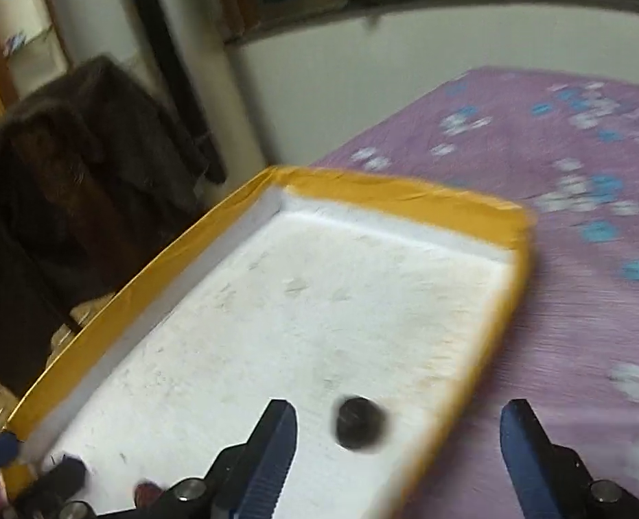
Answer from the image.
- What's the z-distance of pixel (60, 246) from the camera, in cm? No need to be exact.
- 81 cm
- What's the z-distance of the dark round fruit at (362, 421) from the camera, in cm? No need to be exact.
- 18 cm
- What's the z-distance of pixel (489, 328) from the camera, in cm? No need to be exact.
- 17 cm
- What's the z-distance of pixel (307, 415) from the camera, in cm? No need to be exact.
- 21 cm
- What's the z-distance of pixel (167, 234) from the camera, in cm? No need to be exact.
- 104 cm
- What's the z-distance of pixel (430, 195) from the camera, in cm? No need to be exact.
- 27 cm
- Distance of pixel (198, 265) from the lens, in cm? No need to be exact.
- 31 cm
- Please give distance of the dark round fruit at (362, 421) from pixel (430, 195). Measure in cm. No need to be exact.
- 16 cm
